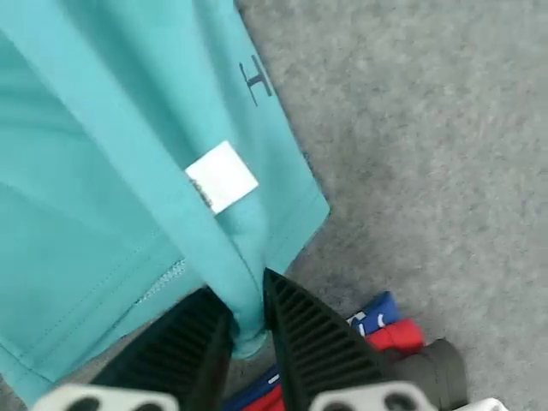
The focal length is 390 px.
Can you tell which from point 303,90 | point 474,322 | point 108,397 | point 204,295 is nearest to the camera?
point 108,397

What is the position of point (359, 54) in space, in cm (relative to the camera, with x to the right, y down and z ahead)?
(4.8, -7.9, 21.0)

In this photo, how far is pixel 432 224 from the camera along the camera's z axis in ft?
0.82

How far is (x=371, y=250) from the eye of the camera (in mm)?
233

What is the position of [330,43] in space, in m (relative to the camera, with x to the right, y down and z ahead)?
(0.032, -0.082, 0.202)

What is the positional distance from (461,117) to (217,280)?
206 millimetres

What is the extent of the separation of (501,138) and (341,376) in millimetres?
244

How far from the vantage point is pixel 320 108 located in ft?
0.67

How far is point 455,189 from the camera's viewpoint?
0.25 metres

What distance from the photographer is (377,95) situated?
0.22m

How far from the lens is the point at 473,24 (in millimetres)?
235

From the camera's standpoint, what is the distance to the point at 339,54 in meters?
0.20

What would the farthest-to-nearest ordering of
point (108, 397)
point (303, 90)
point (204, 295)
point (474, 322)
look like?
1. point (474, 322)
2. point (303, 90)
3. point (204, 295)
4. point (108, 397)

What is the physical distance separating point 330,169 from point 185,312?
13.3 centimetres

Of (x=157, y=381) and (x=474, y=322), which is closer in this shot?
(x=157, y=381)

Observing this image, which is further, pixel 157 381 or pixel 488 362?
pixel 488 362

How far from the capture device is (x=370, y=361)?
82 mm

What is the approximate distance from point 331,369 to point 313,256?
138 millimetres

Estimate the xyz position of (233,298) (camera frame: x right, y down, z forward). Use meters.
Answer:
(-0.010, 0.028, 0.112)

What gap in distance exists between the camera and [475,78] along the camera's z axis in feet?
0.81

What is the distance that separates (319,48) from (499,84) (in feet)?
0.44

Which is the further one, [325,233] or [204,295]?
[325,233]
